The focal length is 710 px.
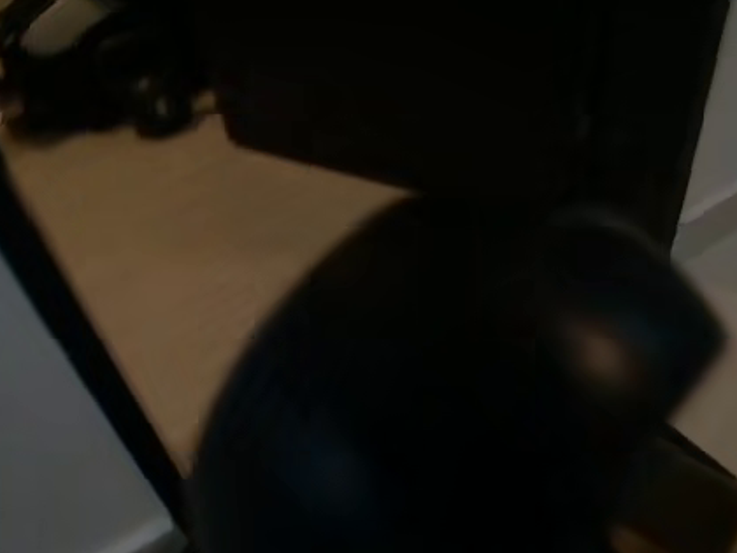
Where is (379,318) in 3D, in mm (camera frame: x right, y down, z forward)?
(1, 6, 100)

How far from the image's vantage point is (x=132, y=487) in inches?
25.72

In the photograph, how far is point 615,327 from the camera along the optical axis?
0.324 feet

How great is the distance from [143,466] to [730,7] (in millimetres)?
770

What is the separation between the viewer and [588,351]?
9.6cm

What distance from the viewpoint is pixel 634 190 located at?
948 millimetres

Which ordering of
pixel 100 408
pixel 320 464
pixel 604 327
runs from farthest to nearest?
pixel 100 408, pixel 604 327, pixel 320 464

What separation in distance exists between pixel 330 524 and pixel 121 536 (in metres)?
0.689

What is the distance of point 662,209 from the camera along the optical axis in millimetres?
927

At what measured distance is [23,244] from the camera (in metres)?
0.480

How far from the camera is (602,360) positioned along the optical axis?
0.096 m

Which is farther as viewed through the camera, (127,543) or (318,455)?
(127,543)

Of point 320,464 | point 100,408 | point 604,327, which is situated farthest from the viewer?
point 100,408

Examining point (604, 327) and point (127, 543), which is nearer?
point (604, 327)

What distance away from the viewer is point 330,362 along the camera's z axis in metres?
0.092

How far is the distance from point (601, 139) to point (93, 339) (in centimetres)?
69.7

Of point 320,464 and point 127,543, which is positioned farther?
point 127,543

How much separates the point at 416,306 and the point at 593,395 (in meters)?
0.026

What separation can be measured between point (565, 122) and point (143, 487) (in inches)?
27.38

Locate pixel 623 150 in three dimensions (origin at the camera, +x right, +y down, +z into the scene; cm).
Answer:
(32.2, -16.0, 93.5)

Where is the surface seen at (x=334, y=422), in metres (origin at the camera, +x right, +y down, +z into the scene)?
(-0.004, 0.016, 0.079)

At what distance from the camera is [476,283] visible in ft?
0.336
